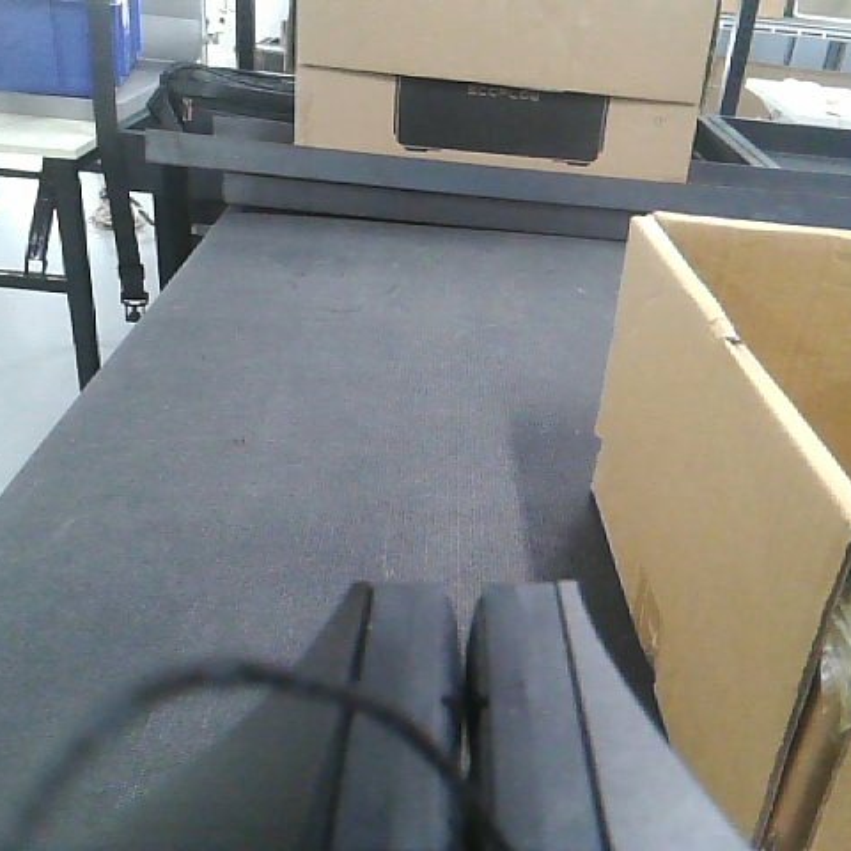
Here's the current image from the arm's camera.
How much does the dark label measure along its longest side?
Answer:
24.3 centimetres
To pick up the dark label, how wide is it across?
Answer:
7.5 centimetres
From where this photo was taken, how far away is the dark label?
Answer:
102.2 centimetres
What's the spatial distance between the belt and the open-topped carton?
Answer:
36.0 centimetres
